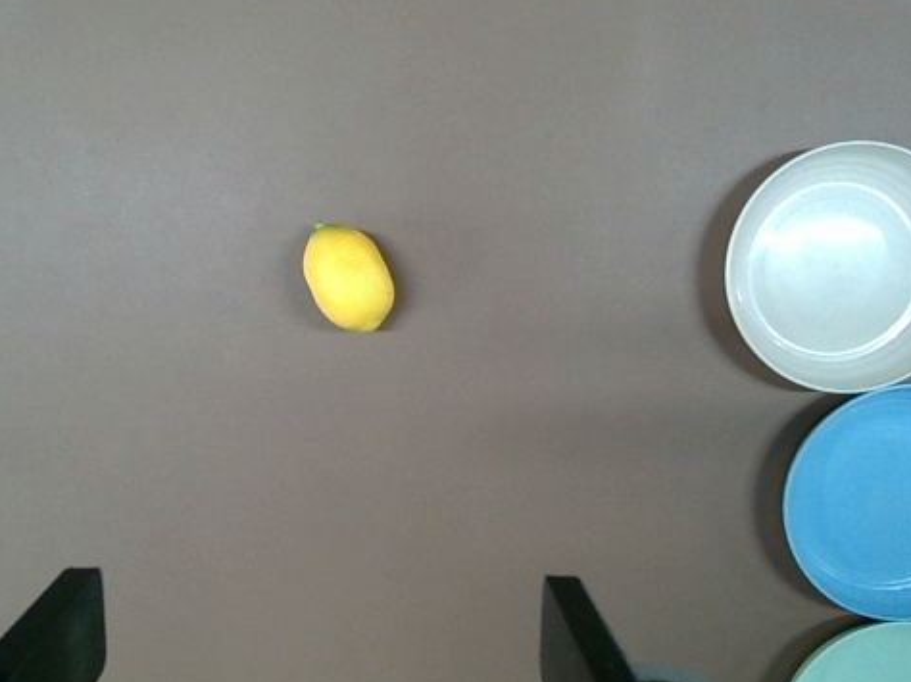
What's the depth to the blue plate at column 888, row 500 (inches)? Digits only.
24.3
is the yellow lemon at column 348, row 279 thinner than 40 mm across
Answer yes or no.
no
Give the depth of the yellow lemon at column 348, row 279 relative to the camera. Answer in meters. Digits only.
0.556
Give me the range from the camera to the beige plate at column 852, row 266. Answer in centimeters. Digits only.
59.6
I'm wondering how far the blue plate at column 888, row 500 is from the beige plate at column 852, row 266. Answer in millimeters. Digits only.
200
